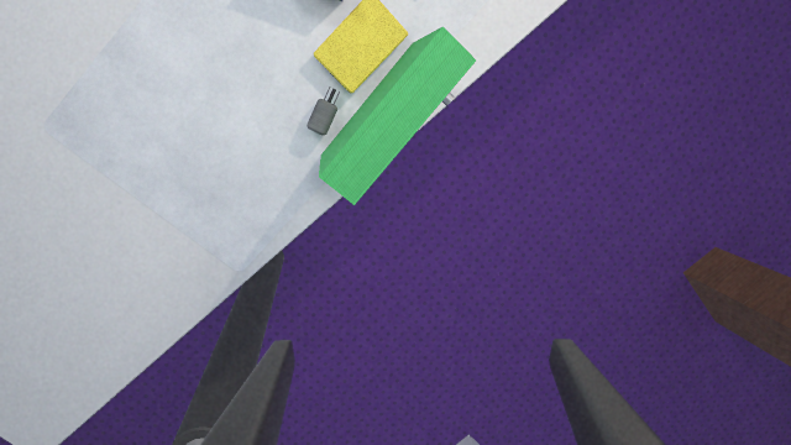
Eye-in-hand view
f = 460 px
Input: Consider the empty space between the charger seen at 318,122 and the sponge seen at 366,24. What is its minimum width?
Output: 8 millimeters
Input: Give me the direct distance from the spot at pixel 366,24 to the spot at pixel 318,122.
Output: 129 millimeters
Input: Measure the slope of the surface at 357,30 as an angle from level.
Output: 0°
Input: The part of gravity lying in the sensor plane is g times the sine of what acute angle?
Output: 18°
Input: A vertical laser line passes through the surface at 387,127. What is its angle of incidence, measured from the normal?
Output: 0°
